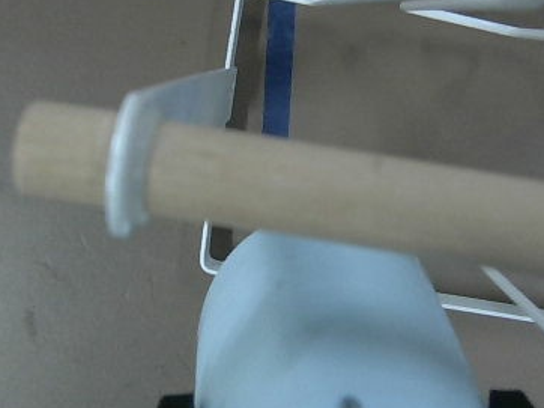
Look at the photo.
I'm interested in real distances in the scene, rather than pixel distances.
Prompt: How far does point column 329, row 226 sit from point column 341, row 23? Round it.
Response: I get 18 centimeters.

Prompt: How far does point column 478, row 374 sit from point column 361, row 360? Round it.
Response: I get 17 centimeters.

Prompt: How far does point column 86, row 225 sit from point column 505, row 41? Round it.
Response: I get 17 centimeters.

Prompt: How far off is point column 86, row 225 from whoever took this picture? Round it.
Response: 27 centimeters from the camera.

Prompt: Does the gap between the lens and point column 361, row 360 exceed 24 centimeters?
Response: no

Prompt: Could you check if point column 341, row 23 is closer to the camera than 48 centimeters?
Response: yes

Prompt: I want the depth gap: how far behind point column 329, row 226 is point column 478, row 374? Round it.
Response: Roughly 19 centimeters farther from the camera.

